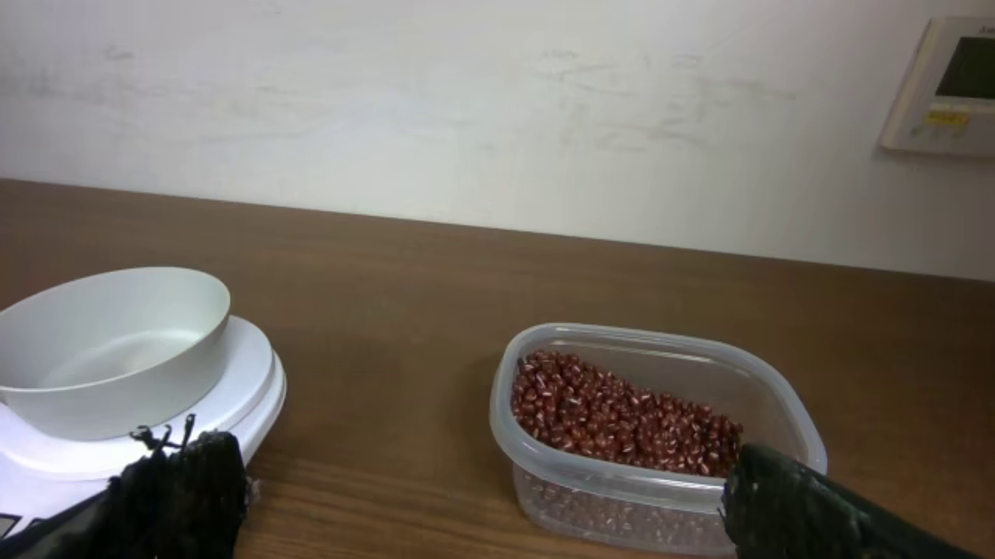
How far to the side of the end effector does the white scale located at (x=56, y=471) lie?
Left: 22 cm

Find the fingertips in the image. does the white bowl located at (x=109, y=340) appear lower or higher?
Higher

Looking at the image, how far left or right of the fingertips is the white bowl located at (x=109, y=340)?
Left: 25 cm

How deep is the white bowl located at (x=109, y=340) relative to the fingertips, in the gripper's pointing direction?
Approx. 20 cm

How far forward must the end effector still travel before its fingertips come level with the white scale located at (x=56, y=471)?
Approx. 11 cm

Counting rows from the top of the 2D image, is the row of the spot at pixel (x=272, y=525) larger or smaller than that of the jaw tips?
Larger

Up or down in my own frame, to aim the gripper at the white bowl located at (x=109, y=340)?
Down

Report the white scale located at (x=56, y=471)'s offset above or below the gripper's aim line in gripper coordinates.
Down: 12 cm

